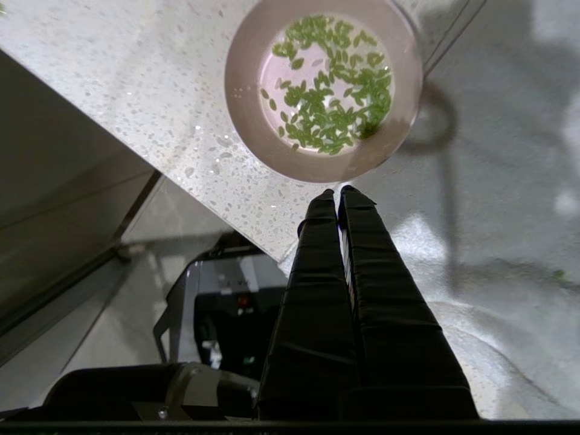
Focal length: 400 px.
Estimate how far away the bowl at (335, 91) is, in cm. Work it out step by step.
True size ~ 13.3 cm
Edges: (225, 91), (420, 91)
Size in the image = 420 - 225 = 195 px
Depth = focal length * true size / size in the image = 400 * 13.3 / 195 = 27.3 cm
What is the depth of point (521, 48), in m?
0.252
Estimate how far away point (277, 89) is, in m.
0.281
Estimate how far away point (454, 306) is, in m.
0.306
